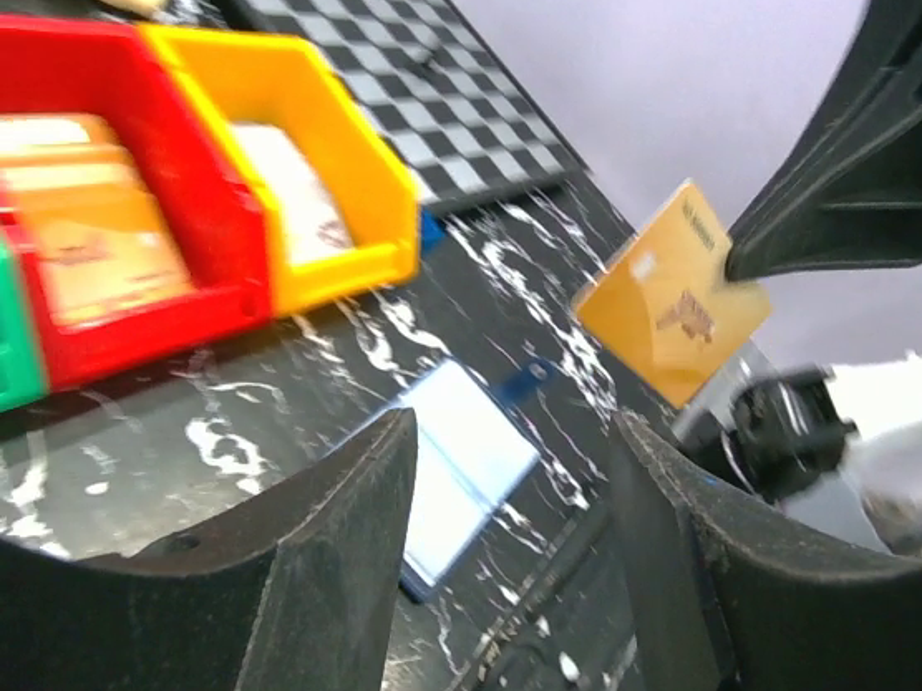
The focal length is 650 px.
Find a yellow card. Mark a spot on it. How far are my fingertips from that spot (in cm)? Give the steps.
Where the fingertips would meet: at (510, 427), depth ≈ 14.9 cm
Yellow card: at (665, 310), depth ≈ 21.9 cm
Forward = object depth - fingertip depth = 21.9 - 14.9 = 7.0 cm
Right of the fingertips ≈ 5.1 cm
Down from the fingertips ≈ -3.1 cm
Distance = sqrt(forward^2 + right^2 + down^2) = sqrt(7.0^2 + 5.1^2 + (-3.1)^2) = 9.2 cm
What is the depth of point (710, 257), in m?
0.216
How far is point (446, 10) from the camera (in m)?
0.757
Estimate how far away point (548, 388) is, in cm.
54.0
